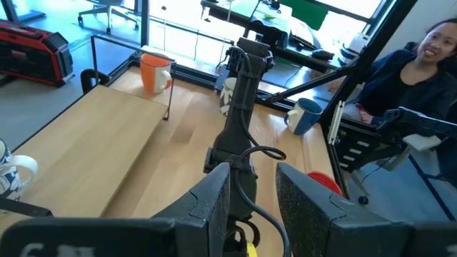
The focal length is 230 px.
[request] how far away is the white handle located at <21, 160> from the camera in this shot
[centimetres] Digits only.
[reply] 30.4
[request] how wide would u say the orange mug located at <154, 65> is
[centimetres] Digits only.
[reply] 8.5
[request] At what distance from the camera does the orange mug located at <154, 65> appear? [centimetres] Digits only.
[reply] 65.3
